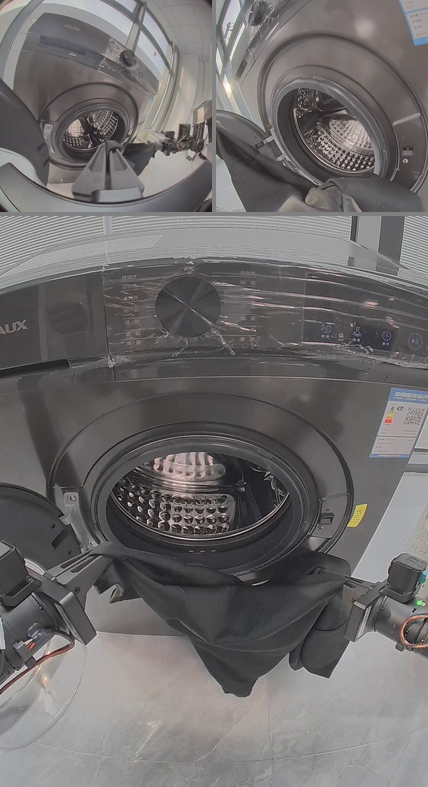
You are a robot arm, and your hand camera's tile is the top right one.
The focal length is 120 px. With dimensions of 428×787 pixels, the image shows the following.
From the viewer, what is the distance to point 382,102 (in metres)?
0.16

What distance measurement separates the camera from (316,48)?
0.623 ft

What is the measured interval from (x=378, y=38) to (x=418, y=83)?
6.8 cm

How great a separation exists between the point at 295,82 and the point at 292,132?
23.0cm

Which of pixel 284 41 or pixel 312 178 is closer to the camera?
pixel 284 41

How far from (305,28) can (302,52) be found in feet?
0.14

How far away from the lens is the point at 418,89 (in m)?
0.12

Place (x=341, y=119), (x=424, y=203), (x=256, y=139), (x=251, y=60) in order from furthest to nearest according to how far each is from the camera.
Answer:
(x=341, y=119) > (x=256, y=139) > (x=251, y=60) > (x=424, y=203)

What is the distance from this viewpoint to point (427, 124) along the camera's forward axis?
0.12m

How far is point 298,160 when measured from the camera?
380mm

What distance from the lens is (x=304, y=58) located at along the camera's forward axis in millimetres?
212

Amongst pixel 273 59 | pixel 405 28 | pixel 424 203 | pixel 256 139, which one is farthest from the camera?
pixel 256 139

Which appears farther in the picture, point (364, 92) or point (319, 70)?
point (319, 70)

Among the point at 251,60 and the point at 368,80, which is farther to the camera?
the point at 251,60

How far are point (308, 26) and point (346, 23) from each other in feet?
0.21

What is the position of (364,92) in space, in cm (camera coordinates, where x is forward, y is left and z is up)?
(17.1, -6.0, 2.0)

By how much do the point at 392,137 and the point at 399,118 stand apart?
0.111 ft

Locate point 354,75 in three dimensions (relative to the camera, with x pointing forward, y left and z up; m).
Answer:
(0.169, -0.045, 0.045)

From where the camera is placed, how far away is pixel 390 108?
0.15 m

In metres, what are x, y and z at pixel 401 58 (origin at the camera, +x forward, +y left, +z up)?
(0.118, -0.087, 0.058)

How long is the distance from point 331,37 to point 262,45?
0.18 meters

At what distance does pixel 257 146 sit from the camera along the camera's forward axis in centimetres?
36.3

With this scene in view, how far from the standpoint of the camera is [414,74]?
0.11 metres
